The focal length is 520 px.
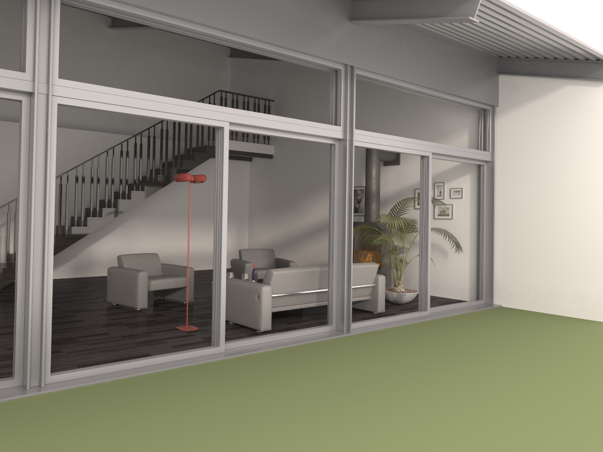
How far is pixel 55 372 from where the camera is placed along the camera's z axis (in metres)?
4.32

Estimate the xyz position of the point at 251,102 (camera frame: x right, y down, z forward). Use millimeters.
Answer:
(-1265, -2638, 13267)

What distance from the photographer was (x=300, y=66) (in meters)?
11.8

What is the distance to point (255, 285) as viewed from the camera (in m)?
5.95

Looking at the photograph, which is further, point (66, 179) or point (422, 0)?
point (66, 179)

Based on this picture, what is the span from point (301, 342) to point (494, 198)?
4.22 meters

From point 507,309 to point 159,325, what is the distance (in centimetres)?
493

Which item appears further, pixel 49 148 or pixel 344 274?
pixel 344 274

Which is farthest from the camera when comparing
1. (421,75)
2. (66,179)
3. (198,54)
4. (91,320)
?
(198,54)

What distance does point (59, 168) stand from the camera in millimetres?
10362

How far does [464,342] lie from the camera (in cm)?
559

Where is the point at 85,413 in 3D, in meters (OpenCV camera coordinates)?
(-1.43, 1.37, 3.45)

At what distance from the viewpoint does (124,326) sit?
20.1ft

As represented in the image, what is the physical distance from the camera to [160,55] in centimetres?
1280

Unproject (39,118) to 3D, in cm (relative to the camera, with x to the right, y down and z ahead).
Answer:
(-197, -66, 393)

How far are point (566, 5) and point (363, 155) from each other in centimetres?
427

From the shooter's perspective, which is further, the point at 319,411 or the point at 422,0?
the point at 422,0

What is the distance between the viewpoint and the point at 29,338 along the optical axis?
3836 mm

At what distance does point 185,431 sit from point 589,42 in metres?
7.03

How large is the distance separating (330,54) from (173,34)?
8.46 meters

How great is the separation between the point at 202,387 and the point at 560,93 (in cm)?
629

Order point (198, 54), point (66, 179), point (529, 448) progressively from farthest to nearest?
point (198, 54), point (66, 179), point (529, 448)

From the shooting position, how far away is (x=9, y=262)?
31.7 ft
